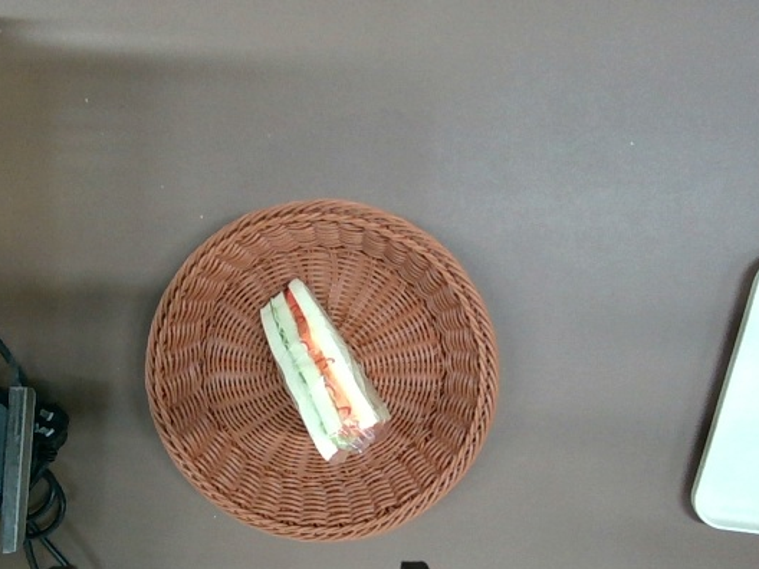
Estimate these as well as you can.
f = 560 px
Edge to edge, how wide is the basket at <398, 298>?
Approx. 29.0 cm
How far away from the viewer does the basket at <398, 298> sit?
Approx. 49.0 cm
